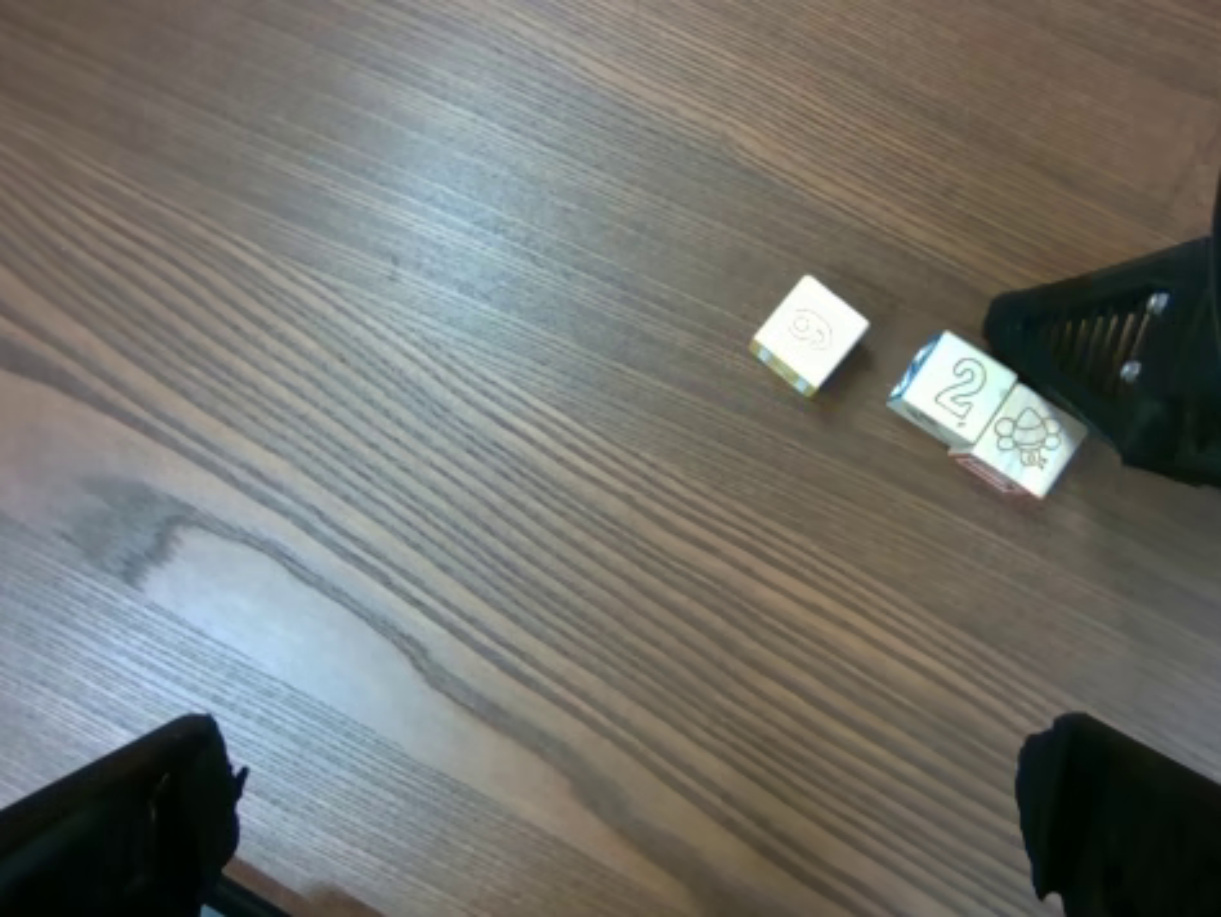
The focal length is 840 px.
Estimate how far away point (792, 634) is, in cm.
32.4
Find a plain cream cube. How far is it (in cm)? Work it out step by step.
Position in the image: (1018, 459)
Opposite edges: (989, 423), (1060, 470)
Apparent size = √((1060 − 989)² + (470 − 423)²) = 85 px
Actual size ≈ 2.9 cm
Depth = focal length × actual size / apparent size = 840 × 2.9 / 85 = 28.7 cm
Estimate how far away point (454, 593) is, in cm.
33.4
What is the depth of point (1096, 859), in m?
0.085
